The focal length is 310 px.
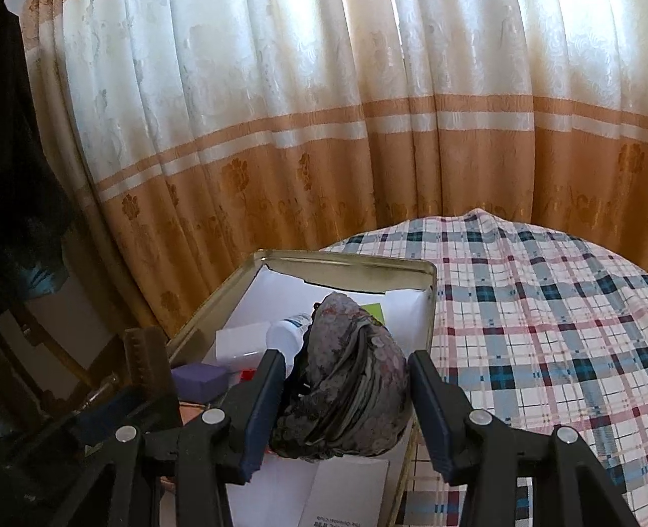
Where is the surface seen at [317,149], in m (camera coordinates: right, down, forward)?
(-0.015, -0.235, 0.608)

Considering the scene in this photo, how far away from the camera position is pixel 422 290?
0.29 metres

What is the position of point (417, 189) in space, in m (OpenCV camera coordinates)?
(0.182, -0.147, 0.574)

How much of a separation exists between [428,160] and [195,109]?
1.625 ft

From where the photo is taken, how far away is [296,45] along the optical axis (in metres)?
0.49

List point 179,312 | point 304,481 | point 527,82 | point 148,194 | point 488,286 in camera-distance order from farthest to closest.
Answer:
point 179,312 > point 148,194 > point 527,82 > point 488,286 > point 304,481

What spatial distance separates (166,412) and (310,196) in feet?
1.78

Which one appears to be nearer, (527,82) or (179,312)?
(527,82)

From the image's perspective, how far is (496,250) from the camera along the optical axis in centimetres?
33.9

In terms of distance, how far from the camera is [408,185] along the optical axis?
1.873 feet

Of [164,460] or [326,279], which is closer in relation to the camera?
[164,460]

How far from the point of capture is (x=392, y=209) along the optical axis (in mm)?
616

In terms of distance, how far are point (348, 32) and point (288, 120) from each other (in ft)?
0.67

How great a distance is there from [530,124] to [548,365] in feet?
1.37

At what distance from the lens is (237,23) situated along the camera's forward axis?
496 mm

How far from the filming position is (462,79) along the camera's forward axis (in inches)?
16.83

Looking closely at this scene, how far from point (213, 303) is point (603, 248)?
48.3 centimetres

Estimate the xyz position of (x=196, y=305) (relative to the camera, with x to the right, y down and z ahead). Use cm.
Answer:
(-44.0, 14.0, 98.8)

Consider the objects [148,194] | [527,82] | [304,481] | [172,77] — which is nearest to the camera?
[304,481]

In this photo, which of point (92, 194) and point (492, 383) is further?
point (92, 194)

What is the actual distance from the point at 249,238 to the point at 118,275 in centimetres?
60.7

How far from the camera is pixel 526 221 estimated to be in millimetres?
493

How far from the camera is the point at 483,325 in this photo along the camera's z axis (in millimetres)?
256
